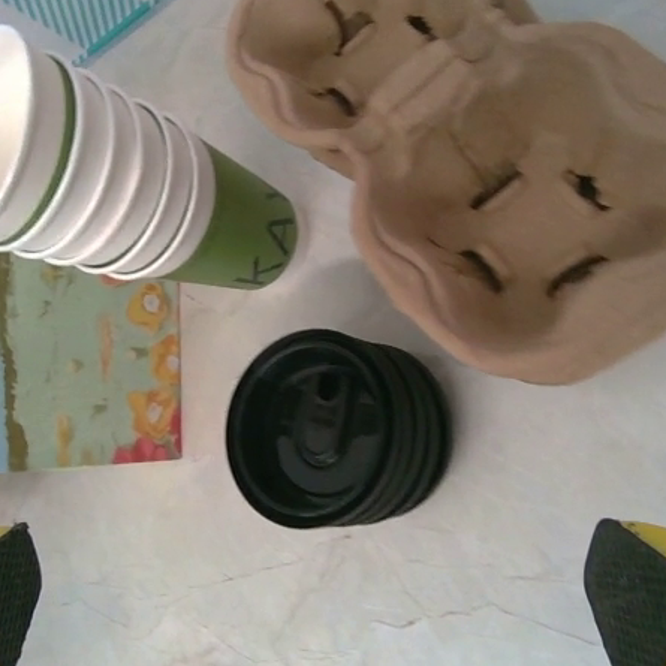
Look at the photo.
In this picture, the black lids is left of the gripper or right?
Right, no doubt.
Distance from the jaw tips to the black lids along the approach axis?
16.5 centimeters along the approach axis.
